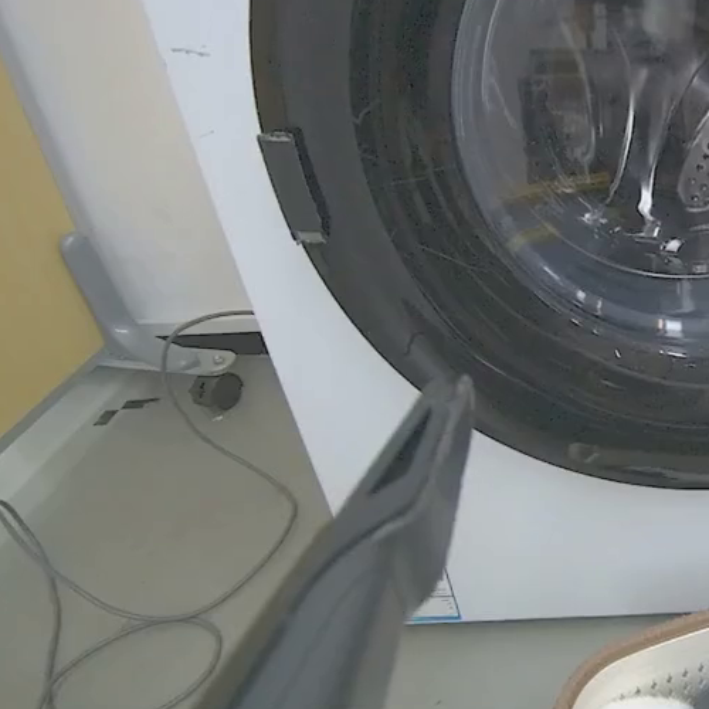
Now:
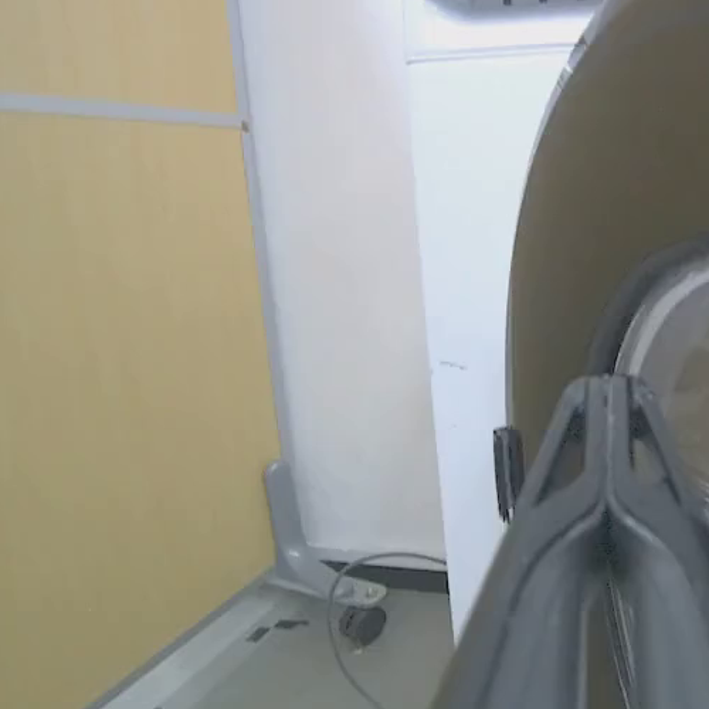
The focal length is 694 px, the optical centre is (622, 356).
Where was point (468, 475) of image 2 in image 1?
[243, 195]
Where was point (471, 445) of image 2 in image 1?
[236, 156]
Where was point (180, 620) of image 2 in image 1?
[5, 413]
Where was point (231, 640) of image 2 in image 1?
[77, 426]
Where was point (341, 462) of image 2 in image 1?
[150, 228]
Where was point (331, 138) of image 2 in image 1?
out of view
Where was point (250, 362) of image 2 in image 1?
[0, 117]
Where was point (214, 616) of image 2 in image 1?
[46, 404]
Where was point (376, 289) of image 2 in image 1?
[136, 10]
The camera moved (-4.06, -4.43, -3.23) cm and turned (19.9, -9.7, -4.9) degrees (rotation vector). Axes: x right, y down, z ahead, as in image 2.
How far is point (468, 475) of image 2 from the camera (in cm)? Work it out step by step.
Same point in image 1: (243, 195)
Lens distortion: small
Corrected for the turn = (243, 195) rotated by (-19.9, 9.7, 4.9) degrees = (395, 418)
Parallax in x = 395 − 468 = -73 px
Pixels from centre = 395 − 622 = -227 px
Depth = (focal length × move right − pixels from centre × move ahead) ÷ parallax = (694 × (-4.06) − (-227) × (-3.23)) ÷ (-73) = (-2817.64 − 733.21) ÷ (-73) = -3550.85 ÷ (-73) = 48.6 cm
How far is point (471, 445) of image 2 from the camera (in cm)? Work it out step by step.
Same point in image 1: (236, 156)
Lens distortion: small
Corrected for the turn = (236, 156) rotated by (-19.9, 9.7, 4.9) degrees = (397, 384)
Parallax in x = 397 − 471 = -74 px
Pixels from centre = 397 − 622 = -225 px
Depth = (focal length × move right − pixels from centre × move ahead) ÷ parallax = (694 × (-4.06) − (-225) × (-3.23)) ÷ (-74) = (-2817.64 − 726.75) ÷ (-74) = -3544.39 ÷ (-74) = 47.9 cm
